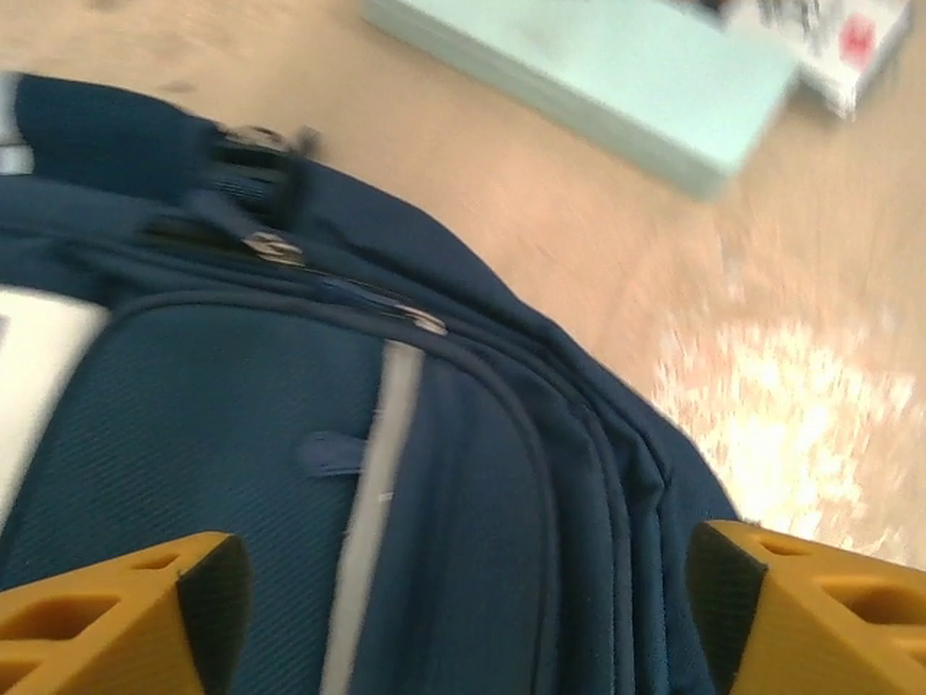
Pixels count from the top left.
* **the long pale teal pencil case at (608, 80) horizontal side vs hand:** right
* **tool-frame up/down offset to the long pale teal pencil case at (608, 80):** up: 3 in
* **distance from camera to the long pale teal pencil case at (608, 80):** 9 in
